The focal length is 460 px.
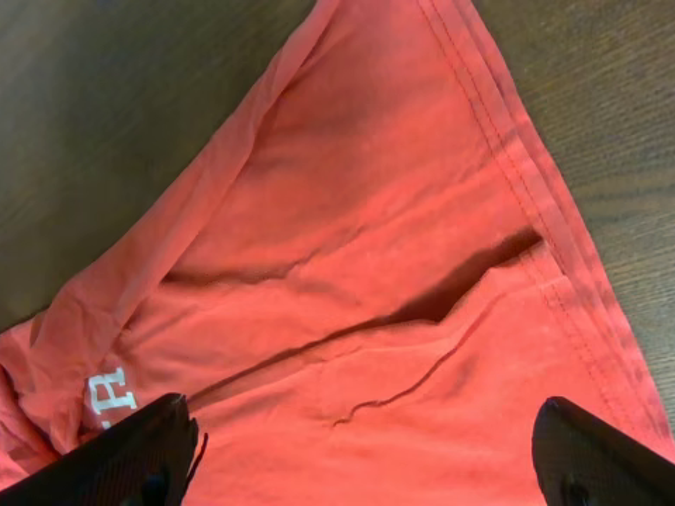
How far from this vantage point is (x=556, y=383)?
0.741 ft

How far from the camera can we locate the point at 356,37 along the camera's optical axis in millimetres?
247

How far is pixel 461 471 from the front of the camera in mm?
257

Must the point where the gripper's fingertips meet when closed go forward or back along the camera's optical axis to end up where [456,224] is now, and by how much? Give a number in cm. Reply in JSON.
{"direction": "forward", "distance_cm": 14.3}

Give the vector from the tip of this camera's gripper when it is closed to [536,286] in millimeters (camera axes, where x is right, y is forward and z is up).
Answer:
(94, 127, 18)

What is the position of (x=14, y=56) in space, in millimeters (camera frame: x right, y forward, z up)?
(-259, 378, 158)

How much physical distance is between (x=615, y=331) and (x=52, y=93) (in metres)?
0.419

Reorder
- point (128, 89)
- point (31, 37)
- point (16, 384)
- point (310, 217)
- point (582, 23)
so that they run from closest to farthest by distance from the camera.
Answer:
point (582, 23), point (310, 217), point (128, 89), point (31, 37), point (16, 384)

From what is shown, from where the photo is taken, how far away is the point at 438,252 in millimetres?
245

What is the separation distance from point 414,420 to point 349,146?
6.42 inches

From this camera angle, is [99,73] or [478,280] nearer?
[478,280]

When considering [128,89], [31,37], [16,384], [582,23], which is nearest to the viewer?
[582,23]

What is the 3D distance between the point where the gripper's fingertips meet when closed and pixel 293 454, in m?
0.240

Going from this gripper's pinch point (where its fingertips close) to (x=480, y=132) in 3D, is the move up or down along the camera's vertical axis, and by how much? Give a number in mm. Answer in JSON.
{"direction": "up", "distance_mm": 95}

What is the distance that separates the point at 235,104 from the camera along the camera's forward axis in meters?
0.290

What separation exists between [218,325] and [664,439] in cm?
26.7

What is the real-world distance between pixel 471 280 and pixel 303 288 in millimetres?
104

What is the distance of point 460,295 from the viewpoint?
242 millimetres

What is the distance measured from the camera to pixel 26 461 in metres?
0.455

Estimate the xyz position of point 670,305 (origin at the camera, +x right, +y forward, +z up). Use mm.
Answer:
(153, 199, -24)

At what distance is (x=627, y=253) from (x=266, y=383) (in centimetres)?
22.8

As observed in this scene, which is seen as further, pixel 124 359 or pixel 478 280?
pixel 124 359

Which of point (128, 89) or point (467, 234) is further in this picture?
point (128, 89)

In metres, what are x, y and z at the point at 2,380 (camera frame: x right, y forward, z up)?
(-0.306, 0.431, -0.116)

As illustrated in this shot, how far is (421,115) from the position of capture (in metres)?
0.237

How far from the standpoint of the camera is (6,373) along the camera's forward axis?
0.435 meters

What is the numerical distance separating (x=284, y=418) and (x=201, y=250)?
0.127 meters
